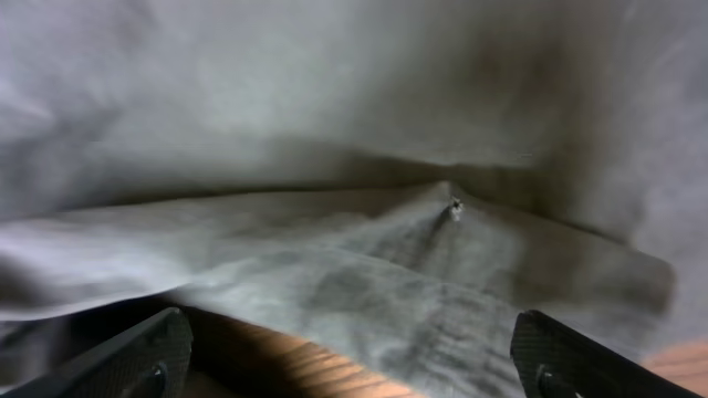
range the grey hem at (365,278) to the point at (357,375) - 6.1 cm
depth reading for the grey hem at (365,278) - 14.6 cm
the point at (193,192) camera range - 14.8 cm
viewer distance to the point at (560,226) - 11.9 cm
